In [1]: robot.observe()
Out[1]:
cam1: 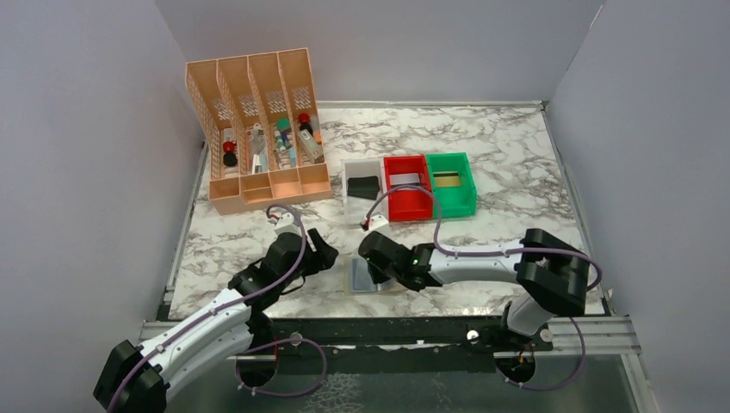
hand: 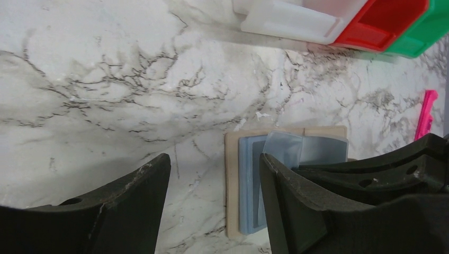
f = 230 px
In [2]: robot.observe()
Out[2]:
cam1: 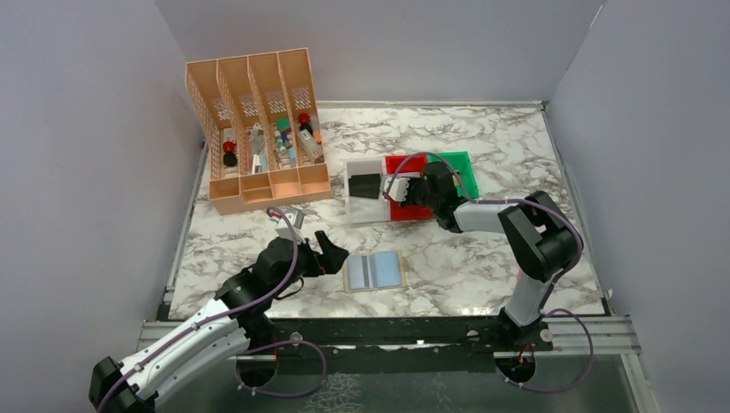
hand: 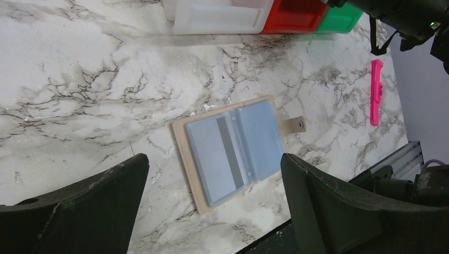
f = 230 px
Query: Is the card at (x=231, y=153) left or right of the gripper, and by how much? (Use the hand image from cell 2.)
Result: right: 1.3cm
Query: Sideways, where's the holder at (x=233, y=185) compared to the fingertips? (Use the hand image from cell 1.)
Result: right: 1.4cm
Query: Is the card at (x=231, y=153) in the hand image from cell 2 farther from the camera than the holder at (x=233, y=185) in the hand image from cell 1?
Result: yes
